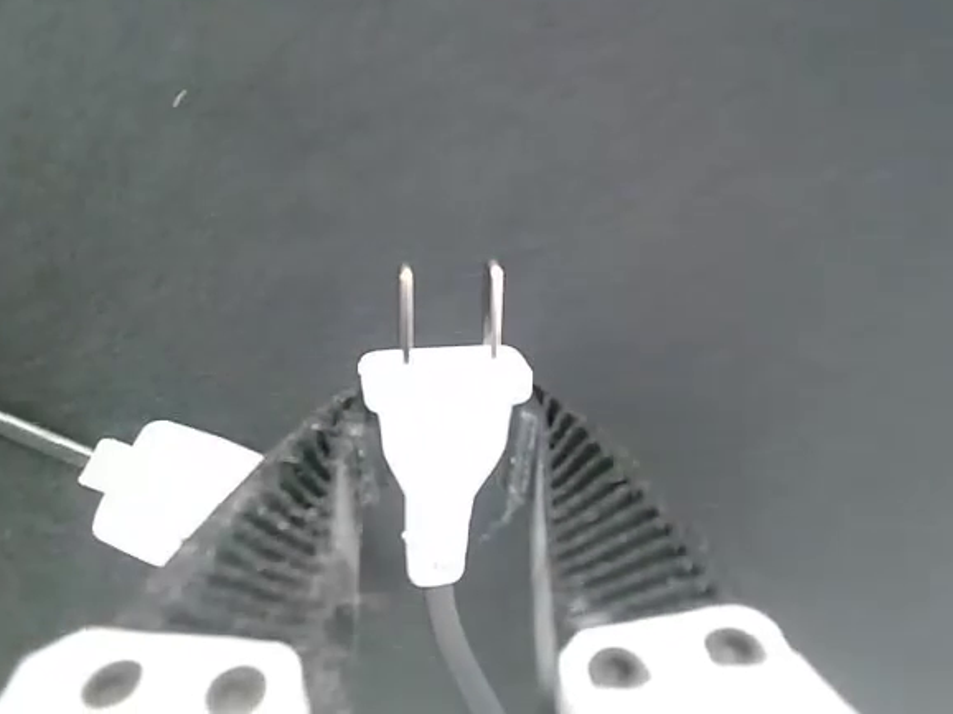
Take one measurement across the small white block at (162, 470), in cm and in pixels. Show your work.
Actual size ≈ 3.8 cm
Edges: (98, 539), (200, 430)
Apparent size = √((200 - 98)² + (539 - 430)²) = 149 px
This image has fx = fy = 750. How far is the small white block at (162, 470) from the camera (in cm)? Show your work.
Distance = focal length · actual size / apparent size = 750 · 3.8 / 149 = 19.1 cm
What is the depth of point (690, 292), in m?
0.246
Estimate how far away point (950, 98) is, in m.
0.267
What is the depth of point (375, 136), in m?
0.203
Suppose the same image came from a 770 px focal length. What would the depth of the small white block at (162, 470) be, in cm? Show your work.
Distance = focal length · actual size / apparent size = 770 · 3.8 / 149 = 19.6 cm
